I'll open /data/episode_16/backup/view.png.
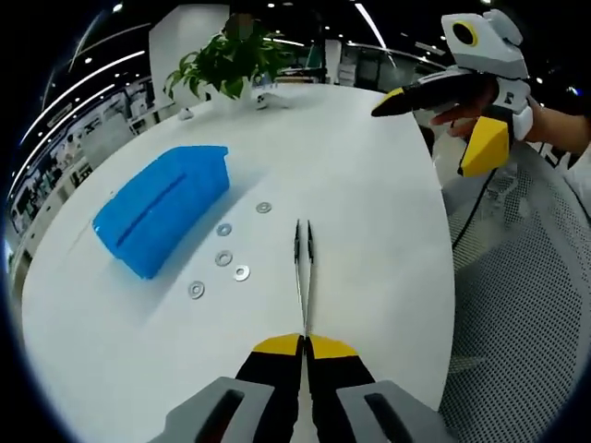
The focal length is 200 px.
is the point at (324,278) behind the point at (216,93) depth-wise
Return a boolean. False
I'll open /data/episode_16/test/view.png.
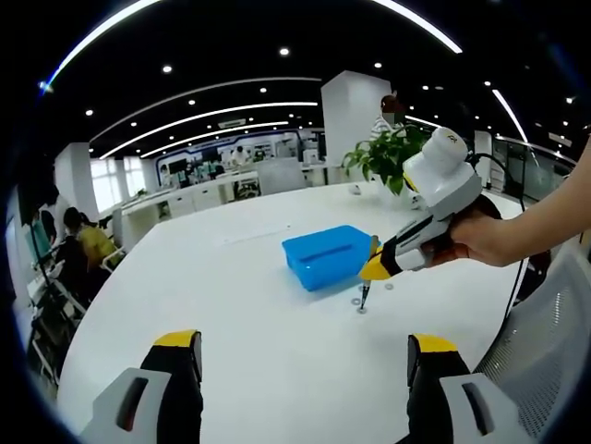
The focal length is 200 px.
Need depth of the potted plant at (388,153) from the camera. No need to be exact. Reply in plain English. Its depth is about 60 cm.
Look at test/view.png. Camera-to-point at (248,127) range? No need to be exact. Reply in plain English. Its depth is about 444 cm.
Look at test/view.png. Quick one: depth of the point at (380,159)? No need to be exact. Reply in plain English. 68 cm from the camera.
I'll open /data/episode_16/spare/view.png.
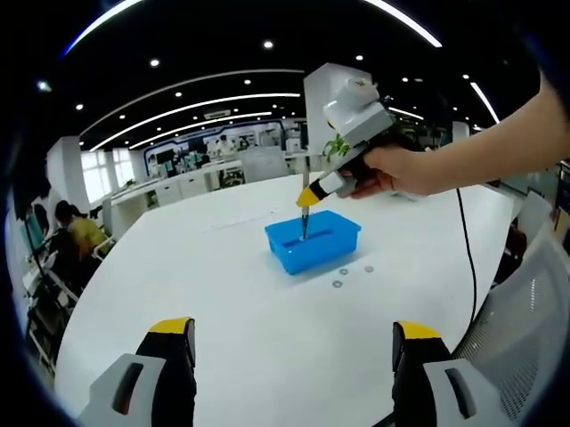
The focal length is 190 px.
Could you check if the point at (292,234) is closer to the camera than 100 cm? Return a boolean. True
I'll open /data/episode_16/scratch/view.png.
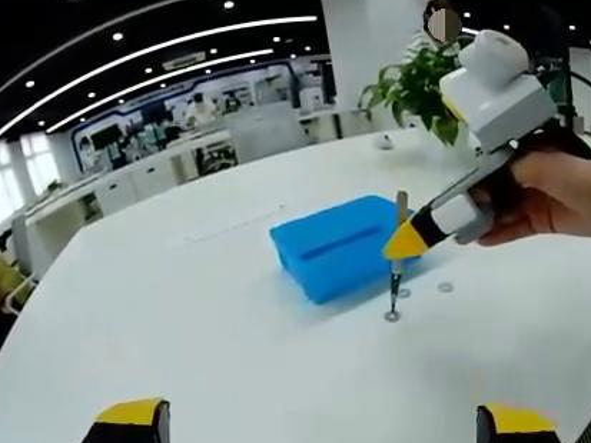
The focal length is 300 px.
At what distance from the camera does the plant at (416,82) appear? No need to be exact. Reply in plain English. That's 65 cm.
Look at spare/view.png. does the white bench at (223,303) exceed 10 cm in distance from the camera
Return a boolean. True
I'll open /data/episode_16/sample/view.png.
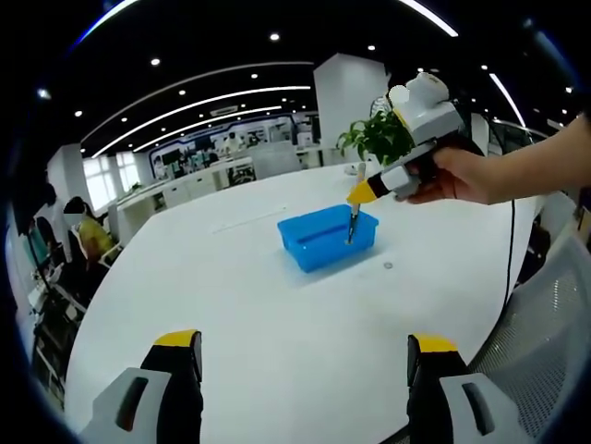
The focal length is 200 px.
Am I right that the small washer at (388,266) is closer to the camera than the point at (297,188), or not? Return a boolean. True
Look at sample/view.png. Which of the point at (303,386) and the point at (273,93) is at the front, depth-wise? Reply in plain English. Looks like the point at (303,386).
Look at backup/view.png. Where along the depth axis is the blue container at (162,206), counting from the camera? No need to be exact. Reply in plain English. Maybe 14 cm.
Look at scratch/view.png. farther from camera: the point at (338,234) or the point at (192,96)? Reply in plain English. The point at (192,96), I'd say.
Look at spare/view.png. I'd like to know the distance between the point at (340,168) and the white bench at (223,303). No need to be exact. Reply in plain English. About 27 cm.
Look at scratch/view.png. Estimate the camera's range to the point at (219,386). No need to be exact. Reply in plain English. Roughly 24 cm from the viewpoint.
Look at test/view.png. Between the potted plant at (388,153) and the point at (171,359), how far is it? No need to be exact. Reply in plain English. They're about 74 cm apart.
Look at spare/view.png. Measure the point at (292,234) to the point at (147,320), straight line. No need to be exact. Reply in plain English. Roughly 36 cm.
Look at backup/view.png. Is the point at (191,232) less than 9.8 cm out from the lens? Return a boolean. False
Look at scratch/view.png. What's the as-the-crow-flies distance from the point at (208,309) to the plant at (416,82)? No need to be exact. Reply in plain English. My estimate is 68 cm.
